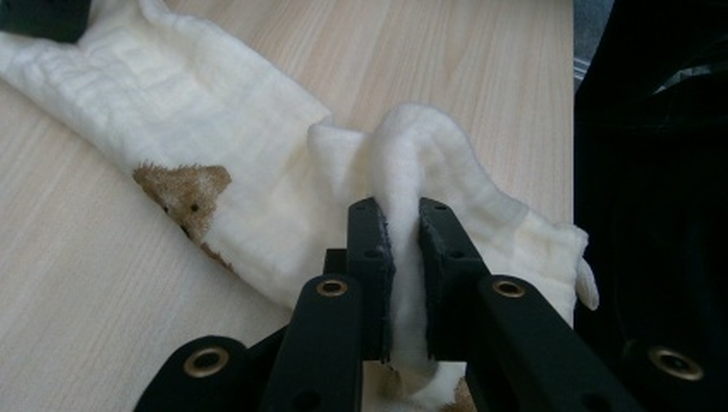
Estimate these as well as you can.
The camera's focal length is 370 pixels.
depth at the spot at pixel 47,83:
12.2 centimetres.
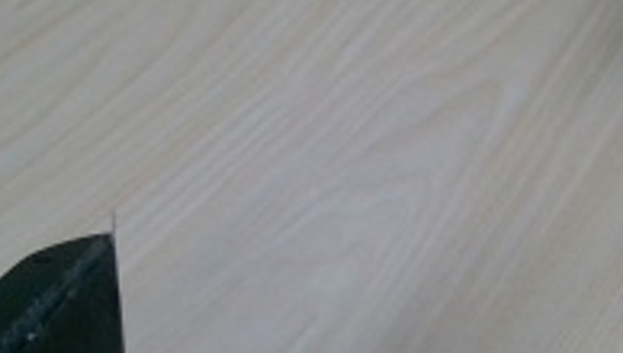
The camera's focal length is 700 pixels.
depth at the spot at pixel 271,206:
25.5 centimetres.
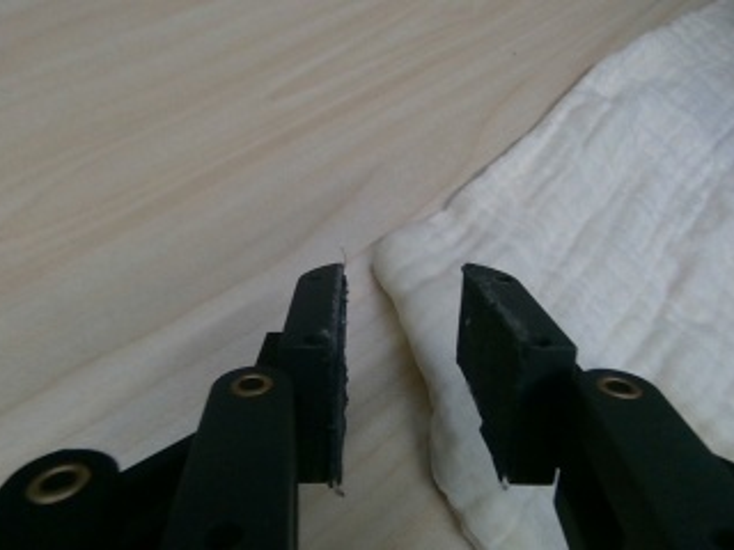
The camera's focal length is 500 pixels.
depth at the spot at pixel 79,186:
15.3 centimetres.
